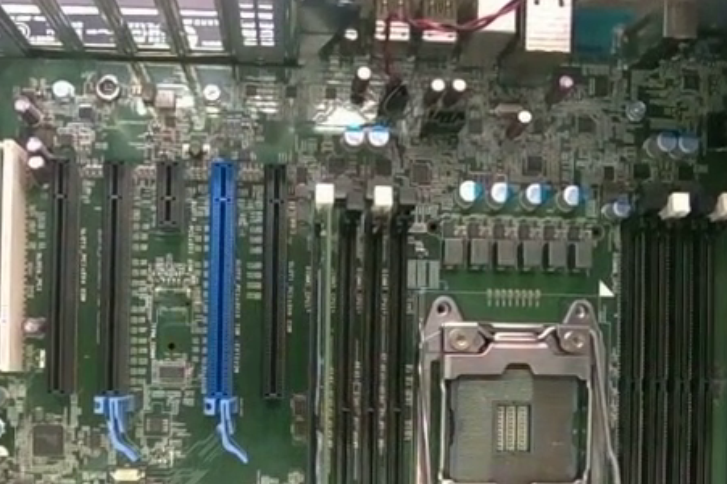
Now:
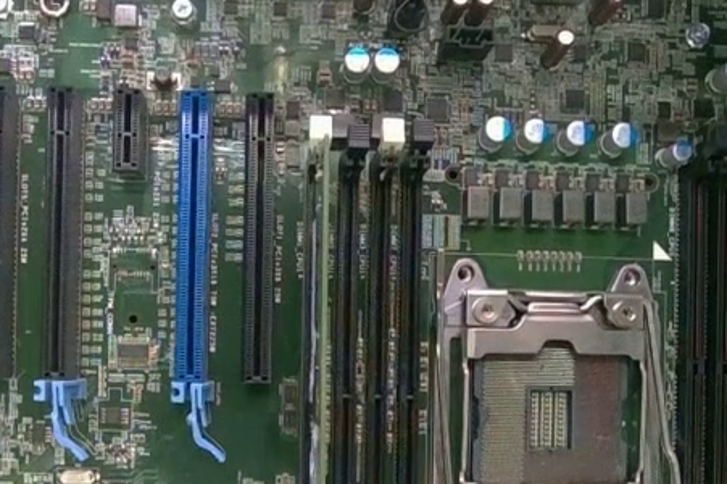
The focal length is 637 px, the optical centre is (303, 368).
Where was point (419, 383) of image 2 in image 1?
[405, 398]
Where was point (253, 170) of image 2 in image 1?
[270, 225]
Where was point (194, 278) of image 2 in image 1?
[222, 313]
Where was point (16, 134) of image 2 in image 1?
[77, 196]
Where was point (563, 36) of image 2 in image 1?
[522, 116]
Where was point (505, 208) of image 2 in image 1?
[475, 256]
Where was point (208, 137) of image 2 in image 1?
[233, 200]
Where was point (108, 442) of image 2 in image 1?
[152, 447]
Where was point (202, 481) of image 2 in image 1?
[228, 478]
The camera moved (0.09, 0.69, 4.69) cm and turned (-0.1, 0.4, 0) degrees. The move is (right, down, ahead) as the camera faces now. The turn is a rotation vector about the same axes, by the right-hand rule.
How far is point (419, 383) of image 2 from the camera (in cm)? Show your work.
In image 1: (405, 398)
Lens distortion: small
With the camera's turn undone = (405, 398) rotated by (0.1, -0.4, 0) degrees = (400, 397)
Disparity in x = 400 - 419 = -19 px
Pixels from centre = 400 - 303 = 97 px
Depth = (focal length * move right - pixels from centre * move ahead) / disparity = (637 * 0.09 - 97 * 4.69) / (-19) = (57.33 - 454.93) / (-19) = -397.6 / (-19) = 20.9 cm
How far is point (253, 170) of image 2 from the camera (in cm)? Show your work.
In image 1: (270, 225)
Lens distortion: small
With the camera's turn undone = (270, 225) rotated by (0.1, -0.4, 0) degrees = (266, 224)
Disparity in y = 224 - 170 = 54 px
Pixels from centre = 224 - 368 = -144 px
Depth = (focal length * move down - pixels from centre * move ahead) / disparity = (637 * 0.69 - (-144) * 4.69) / 54 = (439.53 - (-675.36)) / 54 = 1114.89 / 54 = 20.6 cm
